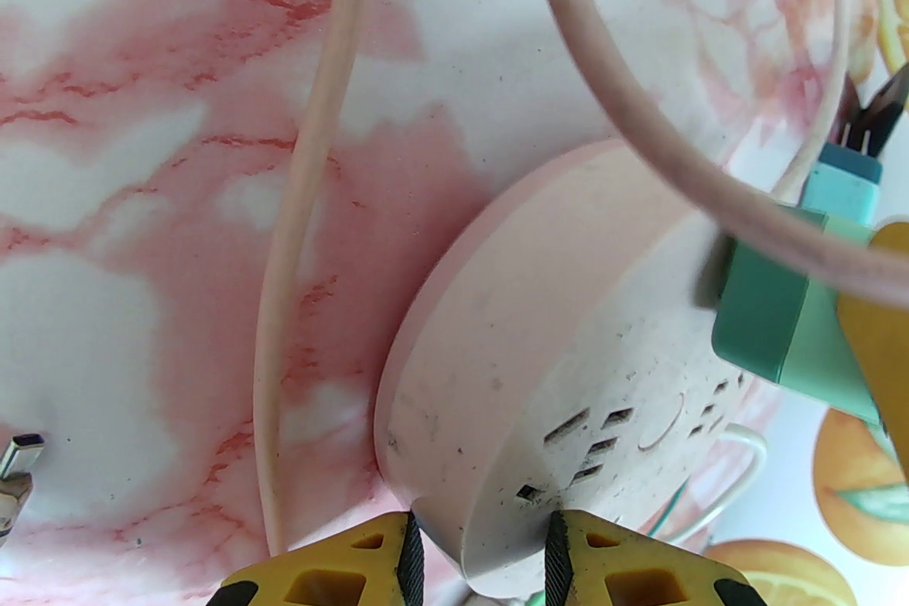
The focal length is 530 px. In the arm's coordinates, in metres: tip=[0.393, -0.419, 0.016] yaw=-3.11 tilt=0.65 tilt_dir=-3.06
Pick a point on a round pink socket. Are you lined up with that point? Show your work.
Round pink socket: pixel (557, 309)
Spot straight below the gripper: (452, 515)
Offset right in the image ≈ 0.008 m
Offset up in the image ≈ 0.048 m
Image right, in the arm's axes = (cos(yaw), sin(yaw)) = (cos(-3.11), sin(-3.11)) = (-1.000, -0.032)
Image up, in the arm's axes = (-sin(yaw), cos(yaw)) = (0.032, -1.000)
Move = offset right · image right + offset up · image up = 0.008 · (-1.000, -0.032) + 0.048 · (0.032, -1.000) = (-0.006, -0.048) m
New position = tip + move = (0.393, -0.419) + (-0.006, -0.048) = (0.387, -0.467) m
Distance to move = √((-0.006)² + (-0.048)²) = 0.048 m
Lined up (within 0.02 m)? 0.048 ≥ 0.02, so no
